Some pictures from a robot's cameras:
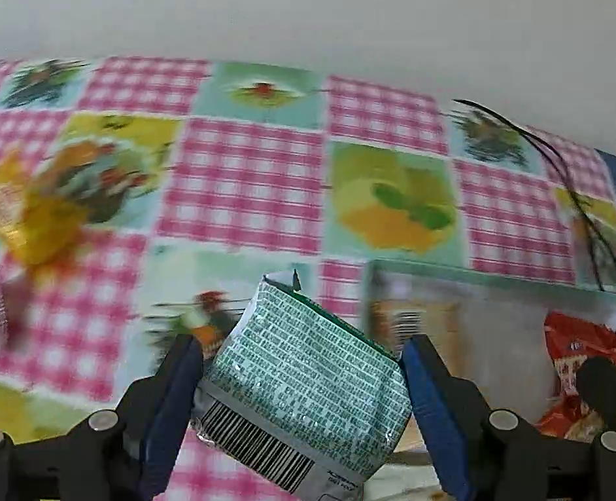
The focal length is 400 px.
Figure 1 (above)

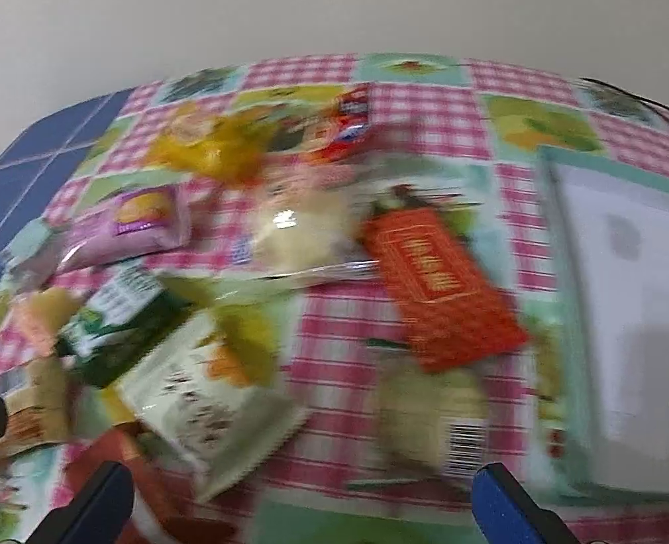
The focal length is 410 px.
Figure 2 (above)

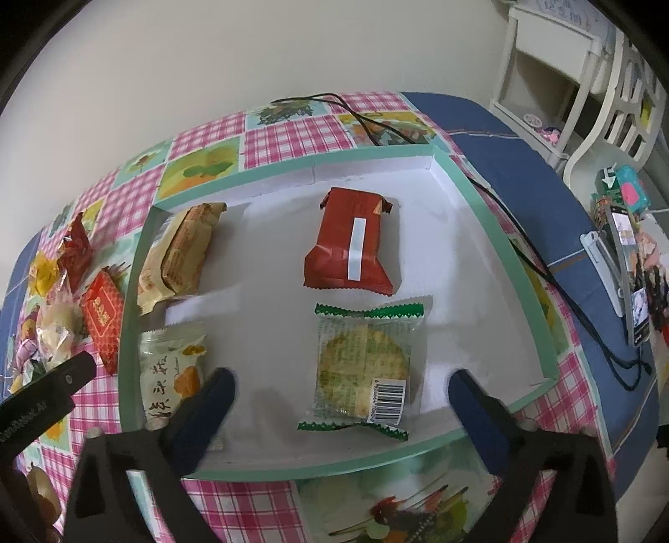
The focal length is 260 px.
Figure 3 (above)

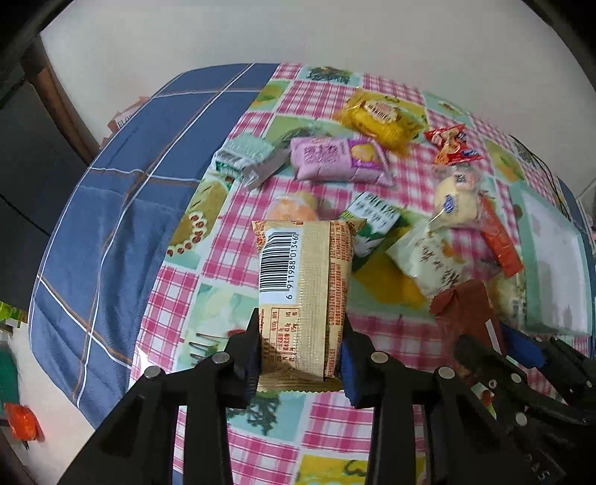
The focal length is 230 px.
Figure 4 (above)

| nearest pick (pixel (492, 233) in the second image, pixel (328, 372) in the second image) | pixel (328, 372) in the second image |
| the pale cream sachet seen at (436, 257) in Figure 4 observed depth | 187 mm |
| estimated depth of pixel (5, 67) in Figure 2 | 512 mm |
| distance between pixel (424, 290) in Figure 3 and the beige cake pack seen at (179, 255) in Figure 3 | 176 mm |
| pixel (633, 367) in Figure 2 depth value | 181 mm |
